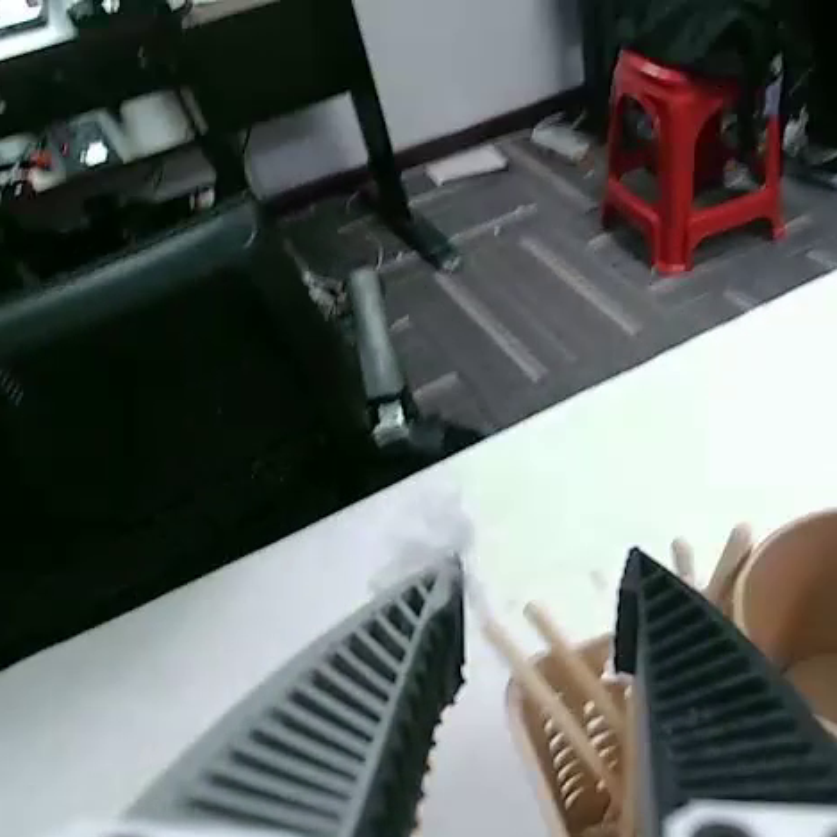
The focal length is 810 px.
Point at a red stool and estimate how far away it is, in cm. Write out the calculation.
Location: (684, 106)
Endpoints: (689, 269), (704, 80)
Apparent span = sqrt((704 - 689)^2 + (269 - 80)^2) = 190 px
Real span: about 36.5 cm
Distance from the camera = focal length * real span / apparent span = 810 * 36.5 / 190 = 155.6 cm
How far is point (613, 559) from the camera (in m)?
0.42
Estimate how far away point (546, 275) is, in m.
1.70
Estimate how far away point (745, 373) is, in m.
0.49
